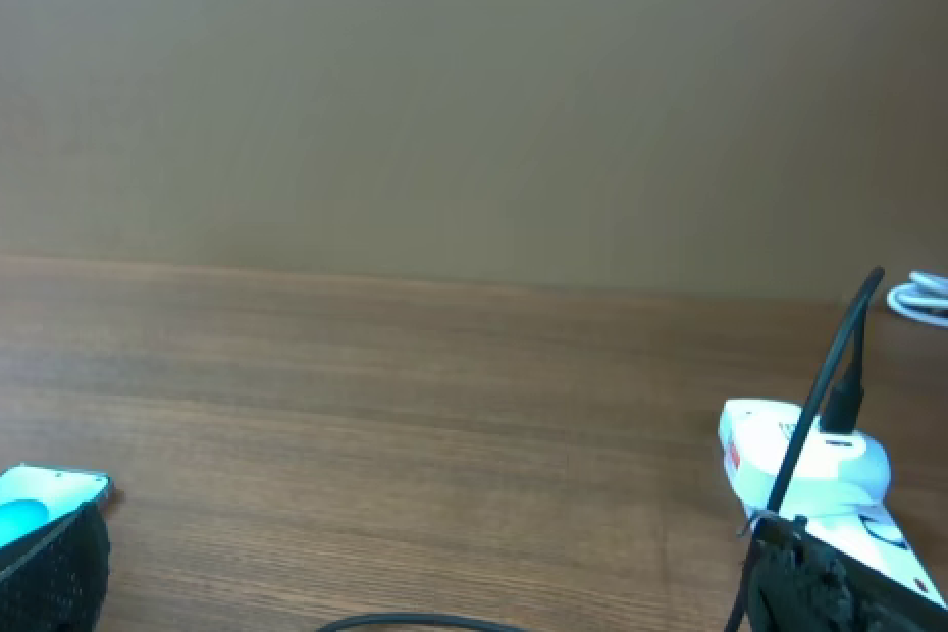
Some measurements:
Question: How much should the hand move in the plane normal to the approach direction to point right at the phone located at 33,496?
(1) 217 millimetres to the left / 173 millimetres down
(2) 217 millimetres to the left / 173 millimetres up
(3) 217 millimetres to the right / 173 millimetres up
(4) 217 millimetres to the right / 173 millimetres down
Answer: 1

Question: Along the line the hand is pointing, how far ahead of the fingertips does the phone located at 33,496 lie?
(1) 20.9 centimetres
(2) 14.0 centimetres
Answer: 1

